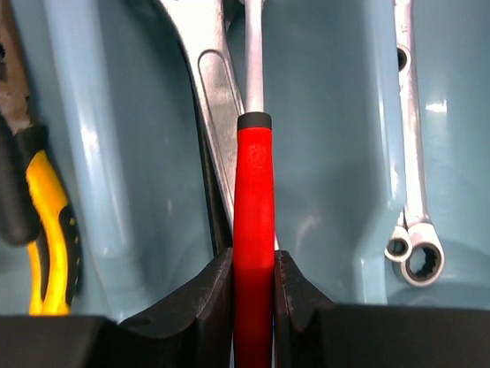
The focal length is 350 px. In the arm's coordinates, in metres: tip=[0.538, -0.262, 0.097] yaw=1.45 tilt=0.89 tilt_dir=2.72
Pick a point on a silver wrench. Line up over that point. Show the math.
Silver wrench: pixel (207, 80)
Going straight down, the gripper lands at: (253, 257)
Offset right in the image ≈ -0.015 m
Offset up in the image ≈ 0.082 m
Image right, in the arm's axes = (cos(yaw), sin(yaw)) = (cos(1.45), sin(1.45)) = (0.121, 0.993)
Image up, in the arm's axes = (-sin(yaw), cos(yaw)) = (-0.993, 0.121)
Move = offset right × image right + offset up × image up = -0.015 × (0.121, 0.993) + 0.082 × (-0.993, 0.121) = (-0.083, -0.005) m
Target = tip + move = (0.538, -0.262) + (-0.083, -0.005) = (0.455, -0.267) m
Length of the move = √((-0.083)² + (-0.005)²) = 0.083 m
Lined up already (within 0.02 m)? 0.083 ≥ 0.02, so no
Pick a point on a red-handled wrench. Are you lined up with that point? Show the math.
Red-handled wrench: pixel (252, 266)
Going straight down, the gripper lands at: (253, 257)
Offset right in the image ≈ -0.007 m
Offset up in the image ≈ 0.000 m
Image right, in the arm's axes = (cos(yaw), sin(yaw)) = (cos(1.45), sin(1.45)) = (0.121, 0.993)
Image up, in the arm's axes = (-sin(yaw), cos(yaw)) = (-0.993, 0.121)
Move = offset right × image right + offset up × image up = -0.007 × (0.121, 0.993) + 0.000 × (-0.993, 0.121) = (-0.001, -0.007) m
Target = tip + move = (0.538, -0.262) + (-0.001, -0.007) = (0.537, -0.269) m
Length of the move = √((-0.001)² + (-0.007)²) = 0.007 m
Lined up (within 0.02 m)? 0.007 < 0.02, so yes
